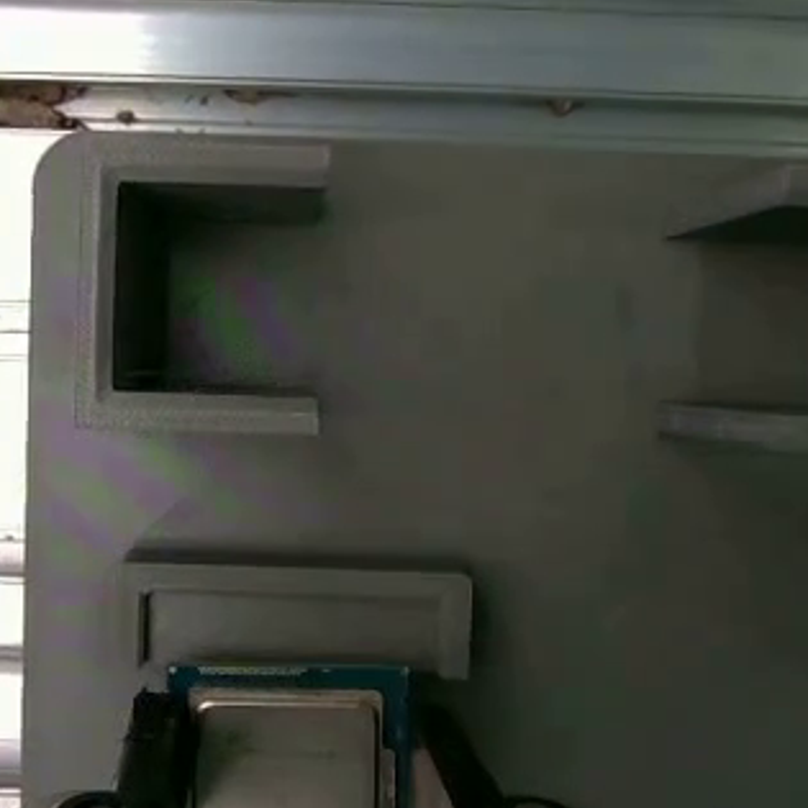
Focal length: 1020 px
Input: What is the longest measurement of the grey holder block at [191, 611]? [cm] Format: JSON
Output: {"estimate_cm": 5.6}
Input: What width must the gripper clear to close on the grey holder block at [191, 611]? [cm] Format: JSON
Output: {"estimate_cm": 1.6}
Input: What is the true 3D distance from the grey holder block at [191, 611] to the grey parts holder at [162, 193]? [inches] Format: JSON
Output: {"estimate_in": 2.7}
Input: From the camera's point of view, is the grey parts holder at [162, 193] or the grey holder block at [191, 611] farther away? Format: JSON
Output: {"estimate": "grey holder block"}
